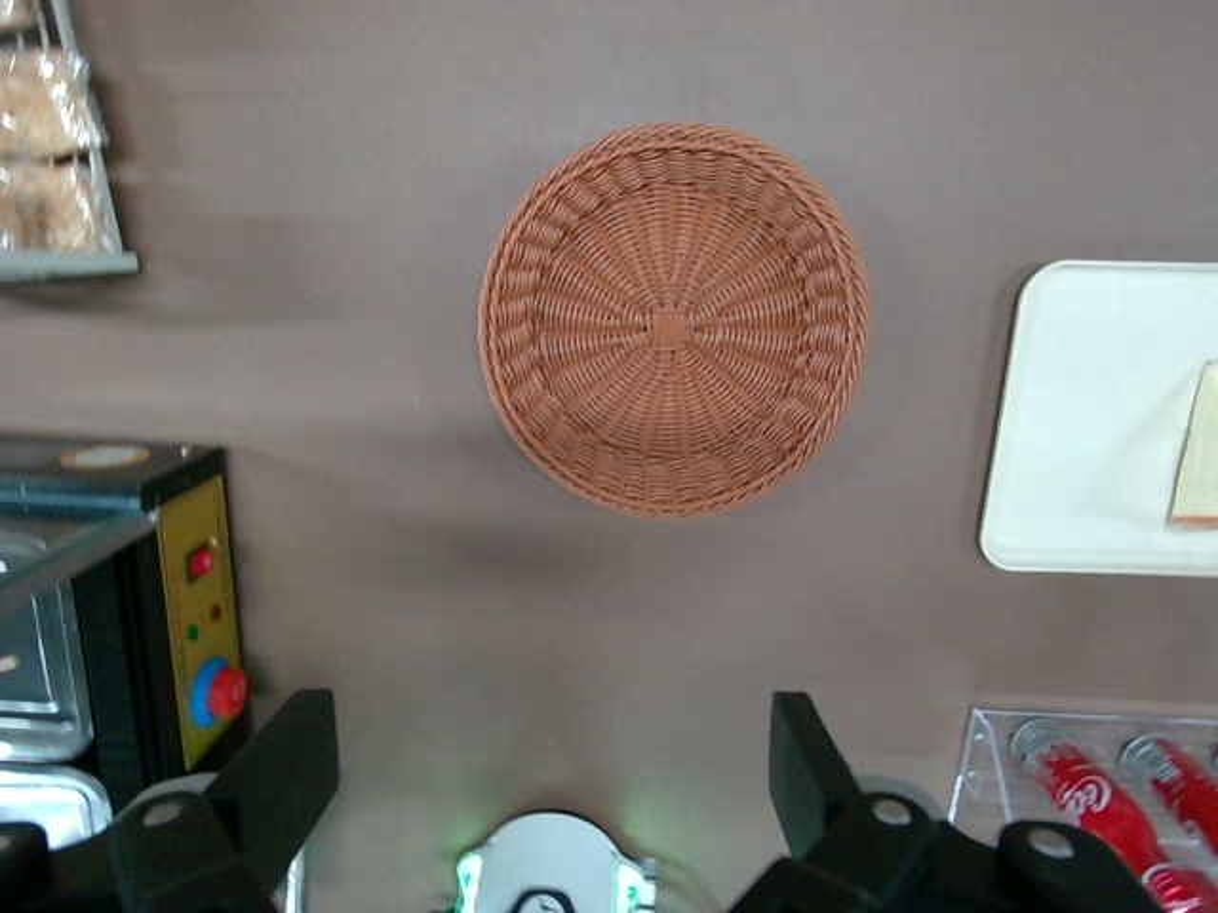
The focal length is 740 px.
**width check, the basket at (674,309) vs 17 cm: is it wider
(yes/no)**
Yes.

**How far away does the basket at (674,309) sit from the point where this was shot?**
Approx. 589 mm.

